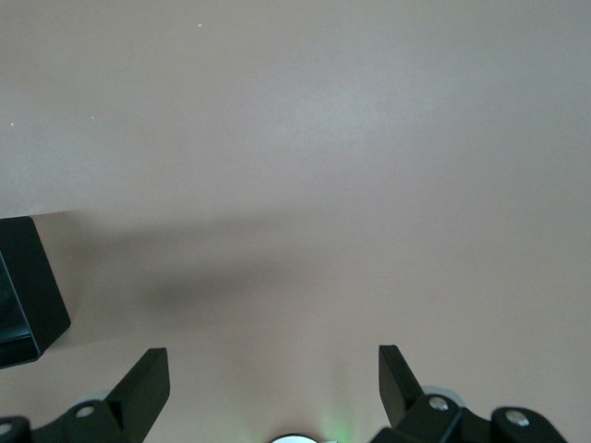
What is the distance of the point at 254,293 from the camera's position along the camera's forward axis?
0.67m

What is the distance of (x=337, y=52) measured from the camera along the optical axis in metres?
0.59

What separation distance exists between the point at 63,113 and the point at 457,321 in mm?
807

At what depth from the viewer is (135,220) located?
0.64m

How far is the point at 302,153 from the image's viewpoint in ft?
2.05

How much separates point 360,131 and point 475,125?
0.20m

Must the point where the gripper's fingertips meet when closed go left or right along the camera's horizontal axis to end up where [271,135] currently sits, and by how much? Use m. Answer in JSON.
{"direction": "left", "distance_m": 0.036}

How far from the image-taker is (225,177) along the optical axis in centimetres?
63.0

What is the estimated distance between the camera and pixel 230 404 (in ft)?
2.35

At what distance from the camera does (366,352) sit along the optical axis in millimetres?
697

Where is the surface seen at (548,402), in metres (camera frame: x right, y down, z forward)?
(0.510, 0.367, 0.722)

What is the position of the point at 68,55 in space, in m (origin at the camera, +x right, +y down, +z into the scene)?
(-0.380, -0.278, 0.587)

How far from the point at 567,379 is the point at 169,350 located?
79.5 centimetres

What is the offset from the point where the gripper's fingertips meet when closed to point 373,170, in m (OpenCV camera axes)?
(0.144, -0.153, 0.467)

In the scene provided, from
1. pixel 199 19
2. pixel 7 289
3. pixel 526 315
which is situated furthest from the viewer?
pixel 526 315

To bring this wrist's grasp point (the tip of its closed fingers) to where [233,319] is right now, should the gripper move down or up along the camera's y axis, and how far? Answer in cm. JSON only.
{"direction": "down", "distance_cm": 12.5}

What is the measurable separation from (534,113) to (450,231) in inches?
9.69

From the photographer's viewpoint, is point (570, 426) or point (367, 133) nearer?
point (367, 133)

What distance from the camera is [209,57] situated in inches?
23.28

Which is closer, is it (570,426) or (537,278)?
(537,278)

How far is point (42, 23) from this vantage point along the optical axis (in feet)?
1.89

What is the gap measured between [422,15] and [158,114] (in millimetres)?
471

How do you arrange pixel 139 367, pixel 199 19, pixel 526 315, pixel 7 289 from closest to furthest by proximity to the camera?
pixel 139 367
pixel 199 19
pixel 7 289
pixel 526 315

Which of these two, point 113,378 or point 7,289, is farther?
point 113,378

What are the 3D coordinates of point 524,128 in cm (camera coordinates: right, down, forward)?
(39.6, -16.5, 61.9)

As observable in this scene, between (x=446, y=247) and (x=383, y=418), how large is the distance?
0.37 m

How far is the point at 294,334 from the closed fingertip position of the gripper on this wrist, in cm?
54.8
